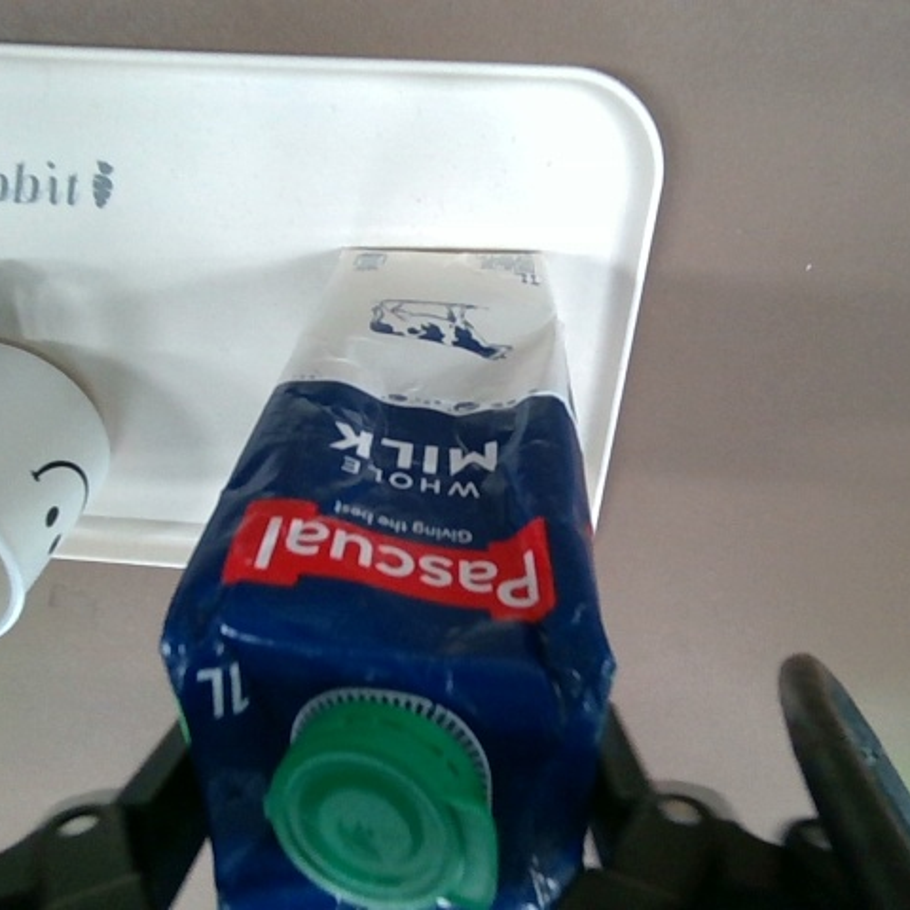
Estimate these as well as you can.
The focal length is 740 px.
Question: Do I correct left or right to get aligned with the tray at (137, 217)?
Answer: left

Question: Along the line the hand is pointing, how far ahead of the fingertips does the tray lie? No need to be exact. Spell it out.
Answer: twelve centimetres

